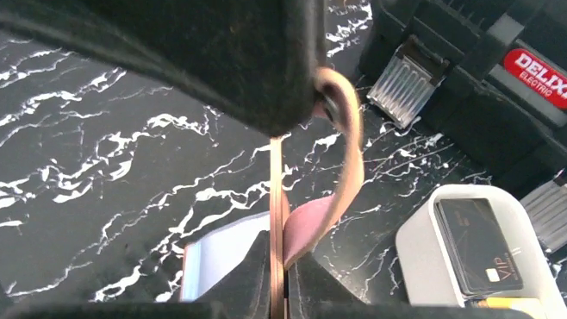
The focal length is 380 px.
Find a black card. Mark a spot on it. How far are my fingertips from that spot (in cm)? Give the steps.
Where the fingertips would meet: at (280, 238), depth ~ 14.9 cm
Black card: at (486, 269), depth ~ 32.2 cm
Ahead = object depth - fingertip depth = 32.2 - 14.9 = 17.3 cm
Right of the fingertips ~ 17.7 cm
Down from the fingertips ~ 4.9 cm
Straight-line distance = sqrt(ahead**2 + right**2 + down**2) = sqrt(17.3**2 + 17.7**2 + 4.9**2) = 25.2 cm
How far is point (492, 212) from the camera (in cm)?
35.4
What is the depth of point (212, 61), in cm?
6.5
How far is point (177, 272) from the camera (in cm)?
33.9
